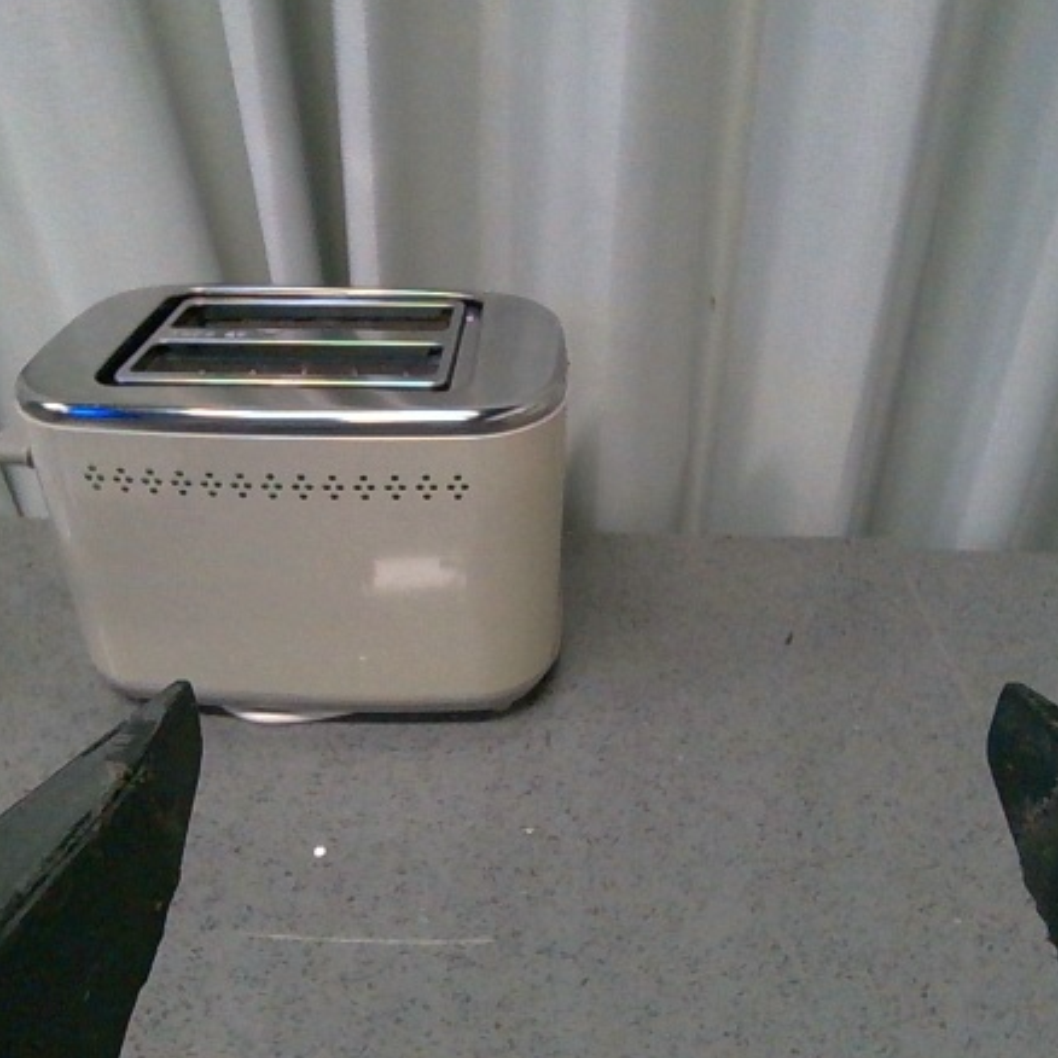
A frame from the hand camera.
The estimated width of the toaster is 0.24m.
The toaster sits 0.41m from the camera.
